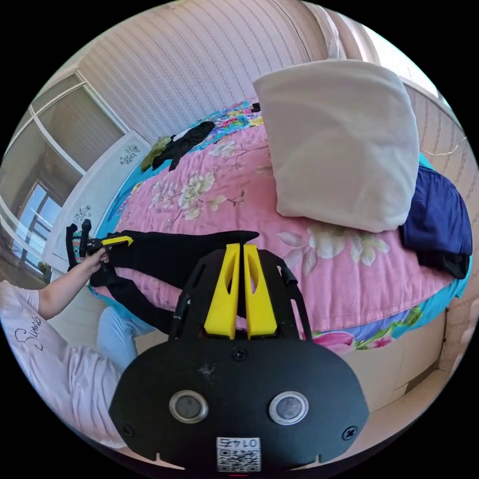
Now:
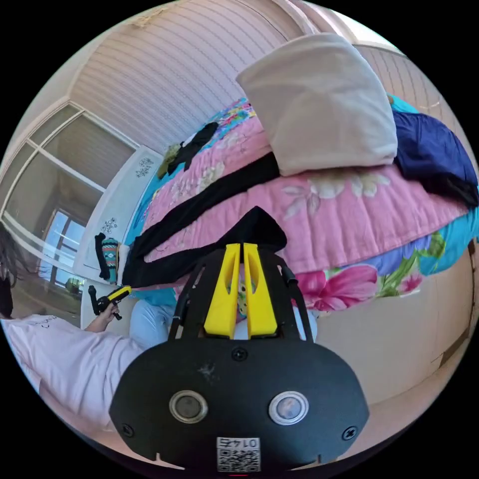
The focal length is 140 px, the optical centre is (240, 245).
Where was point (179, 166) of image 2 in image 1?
[165, 162]
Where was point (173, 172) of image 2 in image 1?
[158, 168]
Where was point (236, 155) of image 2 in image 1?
[229, 170]
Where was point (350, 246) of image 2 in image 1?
[335, 314]
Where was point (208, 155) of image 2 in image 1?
[198, 159]
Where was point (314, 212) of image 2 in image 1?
[308, 271]
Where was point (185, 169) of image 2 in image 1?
[171, 168]
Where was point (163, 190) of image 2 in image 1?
[144, 186]
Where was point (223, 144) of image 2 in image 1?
[216, 151]
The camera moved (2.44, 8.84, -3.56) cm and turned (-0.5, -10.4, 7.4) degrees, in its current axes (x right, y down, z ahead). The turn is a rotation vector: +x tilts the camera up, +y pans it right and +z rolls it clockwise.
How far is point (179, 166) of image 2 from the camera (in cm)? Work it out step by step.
Match in image 1: (165, 162)
Lens distortion: too large to triangulate
Estimated depth ≈ 101.4 cm
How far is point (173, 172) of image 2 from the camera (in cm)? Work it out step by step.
Match in image 1: (158, 168)
Lens distortion: too large to triangulate
Estimated depth ≈ 104.8 cm
